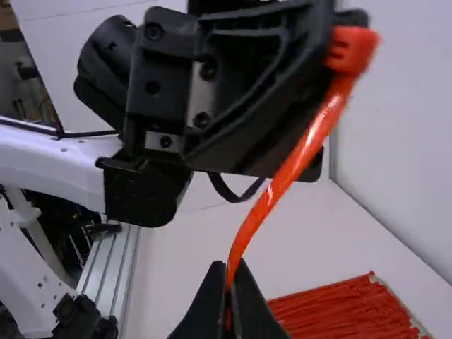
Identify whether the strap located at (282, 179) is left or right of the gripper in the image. right
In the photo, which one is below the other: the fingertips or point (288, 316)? point (288, 316)
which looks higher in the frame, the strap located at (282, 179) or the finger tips the strap located at (282, 179)
